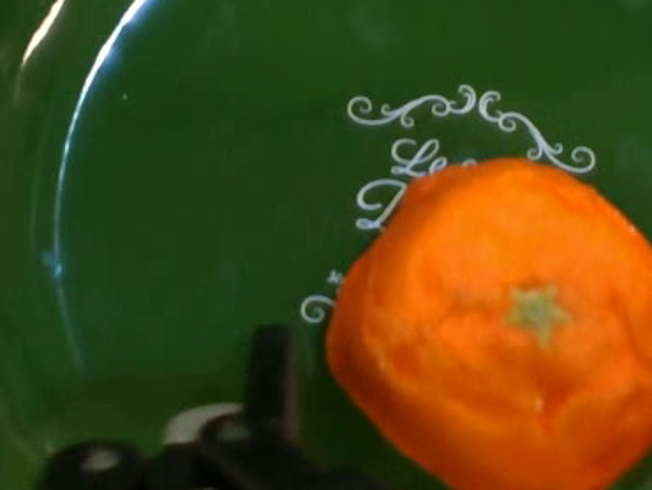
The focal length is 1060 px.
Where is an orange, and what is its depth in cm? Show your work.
Position in the image: (511, 332)
Endpoints: (421, 466), (612, 206)
Size in the image = √((612 − 421)² + (466 − 206)²) = 323 px
Physical size ≈ 5.8 cm
Depth = focal length × physical size ÷ size in the image = 1060 × 5.8 ÷ 323 = 19.0 cm
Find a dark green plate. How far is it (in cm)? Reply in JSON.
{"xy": [166, 90], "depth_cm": 23.3}
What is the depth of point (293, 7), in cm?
23.6
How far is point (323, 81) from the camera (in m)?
0.23
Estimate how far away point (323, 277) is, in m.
0.23
